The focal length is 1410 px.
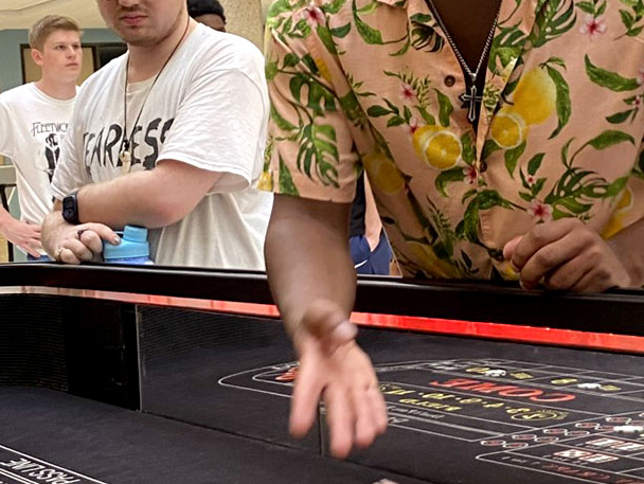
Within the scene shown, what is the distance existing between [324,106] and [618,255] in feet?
1.21

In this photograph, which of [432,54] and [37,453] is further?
[37,453]

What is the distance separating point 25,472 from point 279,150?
0.55 metres

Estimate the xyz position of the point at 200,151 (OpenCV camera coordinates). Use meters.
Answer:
(-0.22, -0.16, 2.58)

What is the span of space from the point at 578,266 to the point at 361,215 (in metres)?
2.54

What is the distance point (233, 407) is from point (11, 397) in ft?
2.03

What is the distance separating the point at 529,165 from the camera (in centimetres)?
153

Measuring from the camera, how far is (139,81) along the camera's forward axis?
2.84 meters

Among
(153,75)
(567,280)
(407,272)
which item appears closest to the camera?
(567,280)

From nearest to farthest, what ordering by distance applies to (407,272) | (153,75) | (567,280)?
(567,280), (407,272), (153,75)

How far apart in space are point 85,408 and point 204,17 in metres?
2.60

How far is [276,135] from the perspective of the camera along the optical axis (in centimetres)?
157

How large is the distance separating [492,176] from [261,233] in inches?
52.8

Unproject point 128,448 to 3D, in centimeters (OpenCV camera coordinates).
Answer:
(-25, 27, 187)

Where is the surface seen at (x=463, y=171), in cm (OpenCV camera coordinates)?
(16, -8, 154)

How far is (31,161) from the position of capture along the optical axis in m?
5.12

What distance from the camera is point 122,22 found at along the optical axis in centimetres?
275

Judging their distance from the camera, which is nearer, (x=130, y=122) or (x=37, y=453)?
(x=37, y=453)

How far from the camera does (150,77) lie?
2804mm

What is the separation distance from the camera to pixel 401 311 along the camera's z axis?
5.35 feet

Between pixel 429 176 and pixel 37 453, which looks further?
pixel 37 453

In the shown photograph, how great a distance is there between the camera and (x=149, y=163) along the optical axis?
8.93 feet

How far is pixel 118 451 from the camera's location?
1.86 metres
